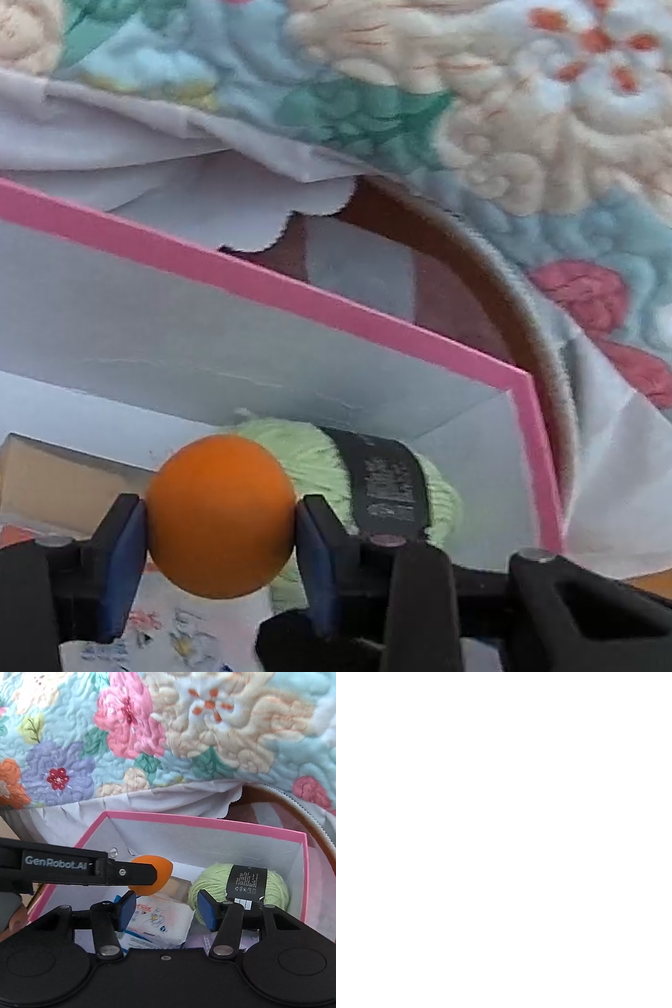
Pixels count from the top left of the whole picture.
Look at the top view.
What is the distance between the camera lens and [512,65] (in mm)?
195

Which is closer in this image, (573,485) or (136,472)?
(136,472)

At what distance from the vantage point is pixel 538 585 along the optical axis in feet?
0.30

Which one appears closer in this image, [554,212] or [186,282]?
[186,282]

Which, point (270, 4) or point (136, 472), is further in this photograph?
point (136, 472)

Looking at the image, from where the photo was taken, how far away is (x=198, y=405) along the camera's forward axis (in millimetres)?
291

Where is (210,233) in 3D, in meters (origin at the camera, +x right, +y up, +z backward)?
(-0.055, 0.046, -0.300)

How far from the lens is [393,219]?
1.012ft

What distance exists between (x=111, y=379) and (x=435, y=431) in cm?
15.0

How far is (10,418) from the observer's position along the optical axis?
0.25 m

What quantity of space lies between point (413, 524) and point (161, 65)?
7.64 inches

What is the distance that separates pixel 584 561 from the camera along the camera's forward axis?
15.93 inches

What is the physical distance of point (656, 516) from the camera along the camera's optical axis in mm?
353

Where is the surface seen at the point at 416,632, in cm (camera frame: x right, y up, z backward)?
(1.1, -3.6, -7.8)

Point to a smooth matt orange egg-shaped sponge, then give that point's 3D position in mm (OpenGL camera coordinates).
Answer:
[222, 517], at (-24, -39, -142)

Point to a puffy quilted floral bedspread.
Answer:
[577, 62]

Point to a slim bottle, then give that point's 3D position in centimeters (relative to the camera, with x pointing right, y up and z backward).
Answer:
(46, 488), at (-9.9, -5.3, -21.7)

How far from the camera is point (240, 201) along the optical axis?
291mm

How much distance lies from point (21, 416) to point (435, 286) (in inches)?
7.57

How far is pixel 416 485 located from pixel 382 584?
169mm
